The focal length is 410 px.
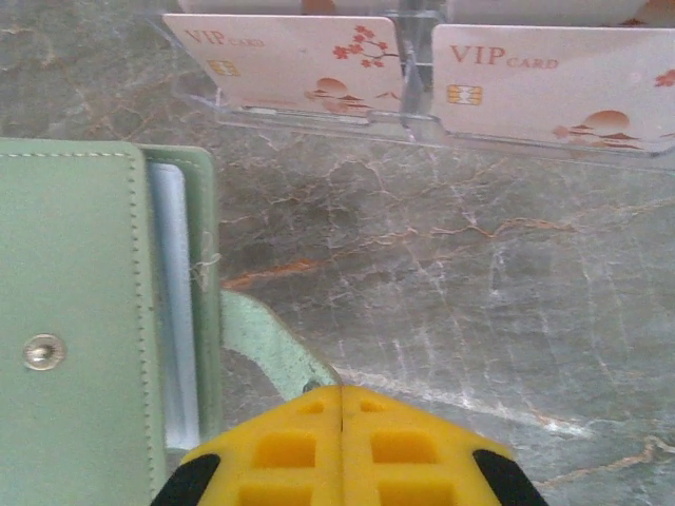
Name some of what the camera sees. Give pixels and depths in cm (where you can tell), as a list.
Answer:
- soft sage-green leather-like card holder [74, 317]: 10.3 cm
- clear plastic stand [417, 117]

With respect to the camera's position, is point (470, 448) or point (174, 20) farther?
point (174, 20)

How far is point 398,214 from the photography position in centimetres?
17.9

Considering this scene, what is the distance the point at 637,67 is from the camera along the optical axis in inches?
4.42

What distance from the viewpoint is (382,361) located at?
189mm

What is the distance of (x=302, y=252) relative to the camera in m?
0.196

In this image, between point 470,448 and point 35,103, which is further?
point 35,103

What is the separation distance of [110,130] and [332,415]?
21.9 centimetres

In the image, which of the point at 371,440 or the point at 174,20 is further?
the point at 174,20

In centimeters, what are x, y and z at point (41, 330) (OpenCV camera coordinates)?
(-7.4, 2.0, 10.1)

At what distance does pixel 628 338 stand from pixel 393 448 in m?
0.130

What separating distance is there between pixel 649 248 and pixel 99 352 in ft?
0.598

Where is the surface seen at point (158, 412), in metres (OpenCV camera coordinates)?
(-0.048, 0.043, 0.108)

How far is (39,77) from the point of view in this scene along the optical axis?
0.239 m

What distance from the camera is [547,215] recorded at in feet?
0.524

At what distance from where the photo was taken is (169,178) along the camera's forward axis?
0.351ft

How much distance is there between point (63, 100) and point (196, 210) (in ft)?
0.614

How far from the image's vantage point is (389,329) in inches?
7.32
